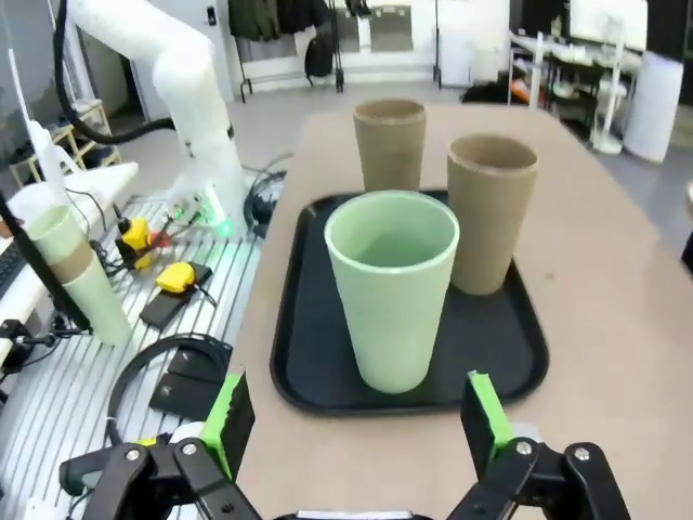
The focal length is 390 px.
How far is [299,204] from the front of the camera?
578mm

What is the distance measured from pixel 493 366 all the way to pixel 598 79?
2.946 metres

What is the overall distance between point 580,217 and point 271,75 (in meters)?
3.998

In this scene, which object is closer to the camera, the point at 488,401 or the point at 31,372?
the point at 488,401

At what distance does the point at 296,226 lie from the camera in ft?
1.673

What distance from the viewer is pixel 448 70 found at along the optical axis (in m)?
3.521

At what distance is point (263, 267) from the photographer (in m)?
0.479

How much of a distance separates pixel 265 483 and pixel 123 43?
2.303 ft

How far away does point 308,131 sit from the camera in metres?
0.787

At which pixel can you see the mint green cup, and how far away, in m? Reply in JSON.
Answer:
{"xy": [392, 286], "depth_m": 0.229}

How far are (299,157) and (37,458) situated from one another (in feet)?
2.292

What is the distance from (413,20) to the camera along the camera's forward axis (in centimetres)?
332.5

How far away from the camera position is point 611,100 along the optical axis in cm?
218.4

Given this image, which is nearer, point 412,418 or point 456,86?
point 412,418

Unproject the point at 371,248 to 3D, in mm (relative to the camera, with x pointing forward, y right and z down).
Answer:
(307, 19, -21)

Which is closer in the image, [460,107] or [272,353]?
[272,353]

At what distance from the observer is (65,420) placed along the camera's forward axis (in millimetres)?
483

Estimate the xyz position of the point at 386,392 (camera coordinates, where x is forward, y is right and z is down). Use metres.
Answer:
(0.339, 0.034, 0.104)
